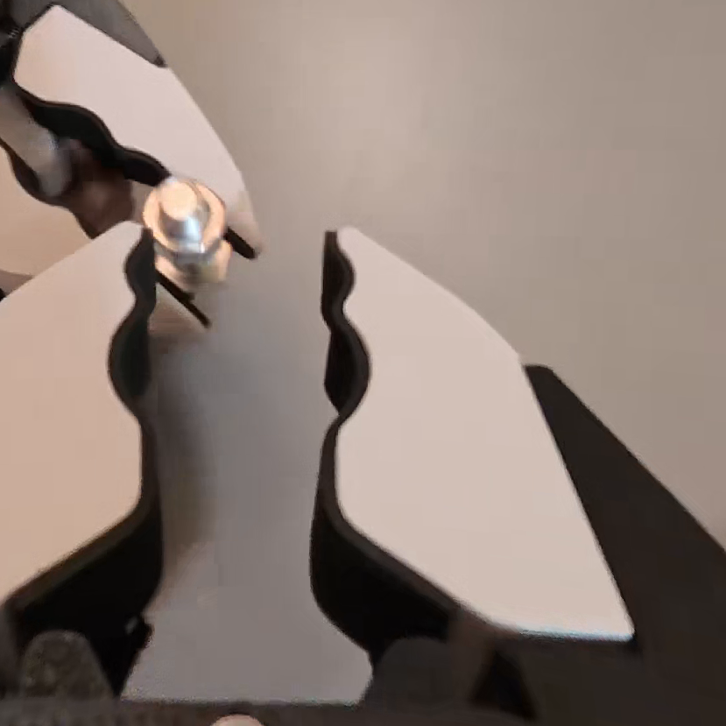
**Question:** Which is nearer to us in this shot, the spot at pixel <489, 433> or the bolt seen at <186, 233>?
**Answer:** spot at pixel <489, 433>

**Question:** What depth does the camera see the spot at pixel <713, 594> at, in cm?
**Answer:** 7.7

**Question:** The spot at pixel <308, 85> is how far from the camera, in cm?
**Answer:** 30.4

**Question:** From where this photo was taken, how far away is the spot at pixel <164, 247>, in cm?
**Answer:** 14.2

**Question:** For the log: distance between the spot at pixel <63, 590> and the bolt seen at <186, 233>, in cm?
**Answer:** 8.8

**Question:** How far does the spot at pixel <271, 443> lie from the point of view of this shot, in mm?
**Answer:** 255

